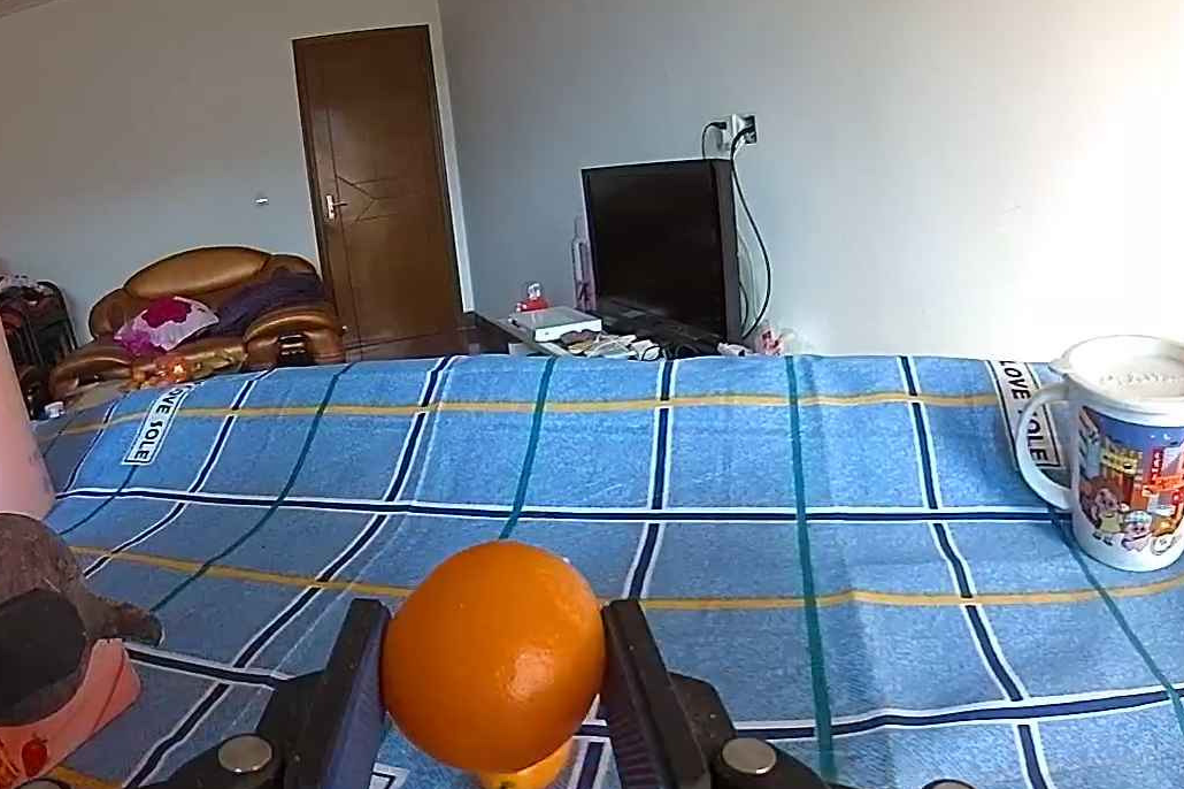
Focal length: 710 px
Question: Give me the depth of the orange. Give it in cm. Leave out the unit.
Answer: 10.2

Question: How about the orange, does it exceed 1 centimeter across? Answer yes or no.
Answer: Yes.

